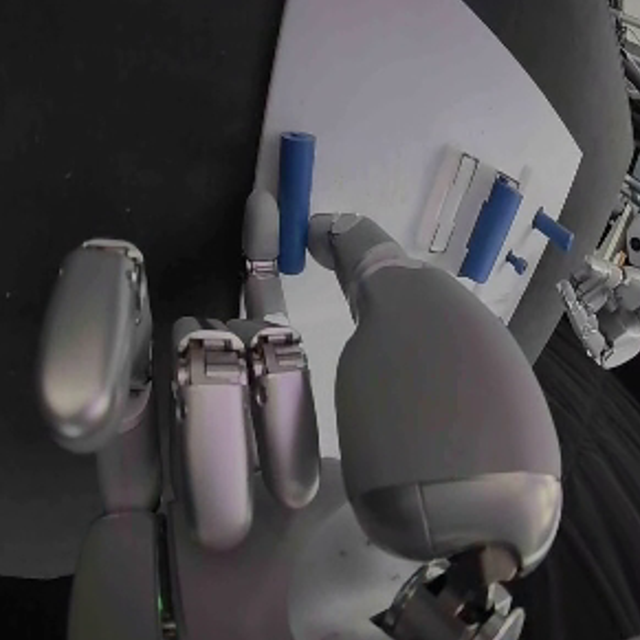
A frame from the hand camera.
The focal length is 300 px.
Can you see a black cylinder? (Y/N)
N
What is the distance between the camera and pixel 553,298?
47.8cm
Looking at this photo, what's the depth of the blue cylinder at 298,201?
11.8cm
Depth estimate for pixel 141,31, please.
7.1cm
